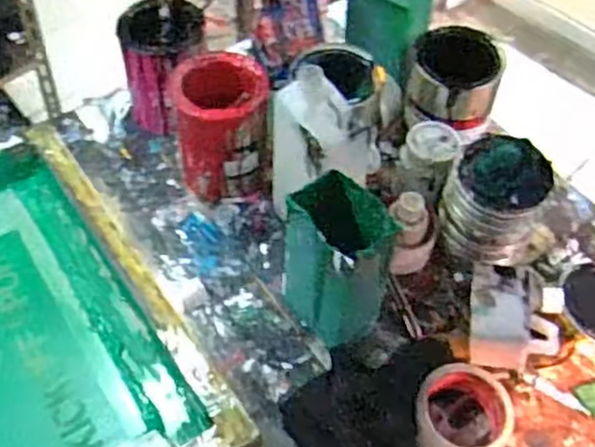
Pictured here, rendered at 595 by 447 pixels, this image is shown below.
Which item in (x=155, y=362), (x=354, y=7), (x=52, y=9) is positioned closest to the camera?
(x=155, y=362)

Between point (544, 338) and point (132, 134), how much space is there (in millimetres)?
585

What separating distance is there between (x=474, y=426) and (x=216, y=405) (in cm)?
25.7

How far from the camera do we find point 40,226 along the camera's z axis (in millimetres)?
859

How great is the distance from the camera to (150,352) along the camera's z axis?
749 millimetres

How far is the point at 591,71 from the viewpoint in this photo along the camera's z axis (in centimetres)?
228.8

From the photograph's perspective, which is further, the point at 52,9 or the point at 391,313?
the point at 52,9

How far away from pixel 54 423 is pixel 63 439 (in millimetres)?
22

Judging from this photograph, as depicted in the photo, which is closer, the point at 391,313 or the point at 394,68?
the point at 391,313

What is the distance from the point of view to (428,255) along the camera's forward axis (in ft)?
2.666

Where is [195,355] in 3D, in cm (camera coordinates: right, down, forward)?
(-9.9, 12.7, 69.2)

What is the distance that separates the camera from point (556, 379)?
2.516 feet

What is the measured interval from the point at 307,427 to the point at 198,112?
0.358m

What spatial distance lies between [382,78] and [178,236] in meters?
0.305

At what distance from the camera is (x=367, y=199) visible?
2.188 ft

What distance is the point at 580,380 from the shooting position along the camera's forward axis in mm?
769

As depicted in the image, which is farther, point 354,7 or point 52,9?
point 52,9

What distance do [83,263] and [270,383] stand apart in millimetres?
254

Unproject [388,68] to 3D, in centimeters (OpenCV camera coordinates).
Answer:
(11.0, -18.8, 86.4)

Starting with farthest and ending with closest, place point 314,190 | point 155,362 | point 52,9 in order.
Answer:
point 52,9
point 155,362
point 314,190

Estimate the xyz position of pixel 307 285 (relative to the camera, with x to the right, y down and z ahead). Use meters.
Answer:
(0.010, 0.061, 0.711)

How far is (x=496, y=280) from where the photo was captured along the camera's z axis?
75.2cm

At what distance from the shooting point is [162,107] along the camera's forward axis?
3.032ft
